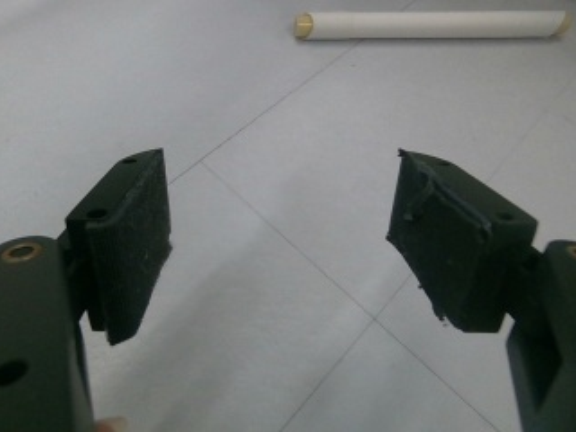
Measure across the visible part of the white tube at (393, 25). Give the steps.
Physical size ≈ 14.5 cm
Opposite edges: (294, 27), (567, 24)
Apparent size = √((567 - 294)² + (27 - 24)²) = 273 px
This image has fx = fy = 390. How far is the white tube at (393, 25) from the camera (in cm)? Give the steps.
Distance from the camera = focal length · physical size / apparent size = 390 · 14.5 / 273 = 20.7 cm
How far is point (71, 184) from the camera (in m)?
0.157
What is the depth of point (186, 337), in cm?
13.3
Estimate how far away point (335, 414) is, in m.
0.124
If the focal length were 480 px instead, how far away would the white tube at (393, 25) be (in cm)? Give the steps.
Distance from the camera = focal length · physical size / apparent size = 480 · 14.5 / 273 = 25.5 cm
